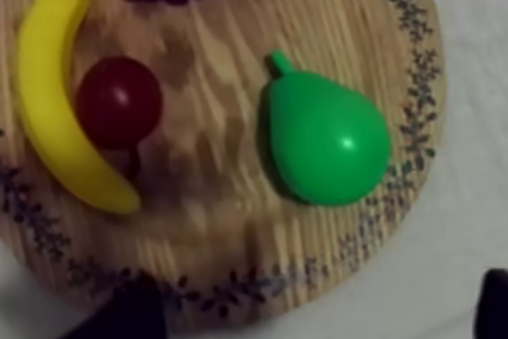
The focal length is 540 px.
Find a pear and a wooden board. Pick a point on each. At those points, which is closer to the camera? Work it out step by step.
Pear: at (326, 138), depth ≈ 29.1 cm
Wooden board: at (214, 239), depth ≈ 33.0 cm
Comparison: 29.1 < 33.0
Closer: pear
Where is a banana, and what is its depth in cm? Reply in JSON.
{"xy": [50, 121], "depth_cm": 27.3}
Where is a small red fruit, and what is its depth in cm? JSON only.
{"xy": [118, 103], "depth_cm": 27.7}
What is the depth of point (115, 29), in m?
0.320
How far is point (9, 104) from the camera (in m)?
0.294
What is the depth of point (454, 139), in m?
0.378
